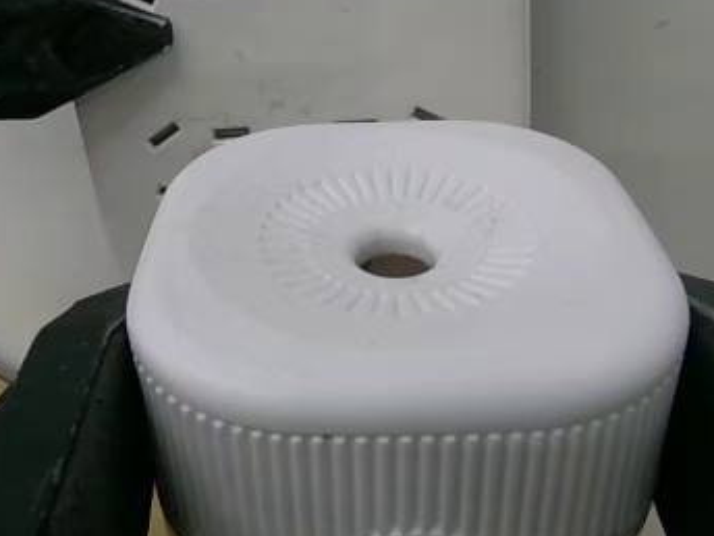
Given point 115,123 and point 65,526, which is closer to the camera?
point 65,526

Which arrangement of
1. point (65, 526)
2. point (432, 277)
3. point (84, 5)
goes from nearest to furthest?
point (65, 526), point (432, 277), point (84, 5)

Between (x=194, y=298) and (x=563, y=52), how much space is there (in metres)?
0.124

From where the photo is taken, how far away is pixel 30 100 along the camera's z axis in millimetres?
155

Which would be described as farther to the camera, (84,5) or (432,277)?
(84,5)

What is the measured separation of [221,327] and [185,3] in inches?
4.19

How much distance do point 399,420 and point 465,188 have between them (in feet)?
0.129

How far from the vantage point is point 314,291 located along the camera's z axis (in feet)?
0.261

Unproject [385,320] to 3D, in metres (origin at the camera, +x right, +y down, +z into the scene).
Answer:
(0.003, 0.005, 0.075)

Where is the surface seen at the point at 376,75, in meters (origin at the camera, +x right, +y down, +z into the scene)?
(0.004, -0.039, 0.163)

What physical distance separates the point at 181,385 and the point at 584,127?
0.135 metres

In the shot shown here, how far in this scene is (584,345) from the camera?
7.2 centimetres

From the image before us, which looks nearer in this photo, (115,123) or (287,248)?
(287,248)

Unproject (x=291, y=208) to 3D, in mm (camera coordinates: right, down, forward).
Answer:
(-8, -7, 95)

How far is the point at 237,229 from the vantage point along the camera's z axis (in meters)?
0.089

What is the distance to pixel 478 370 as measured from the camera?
0.227 ft

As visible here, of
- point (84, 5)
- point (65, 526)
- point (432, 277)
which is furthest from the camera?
point (84, 5)

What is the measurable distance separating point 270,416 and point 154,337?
0.014 meters

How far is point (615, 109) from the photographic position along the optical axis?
0.575ft

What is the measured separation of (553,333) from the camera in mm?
73

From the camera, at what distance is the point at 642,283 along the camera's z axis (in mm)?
79

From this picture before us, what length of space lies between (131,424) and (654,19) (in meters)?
0.131

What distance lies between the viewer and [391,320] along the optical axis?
7.5 centimetres
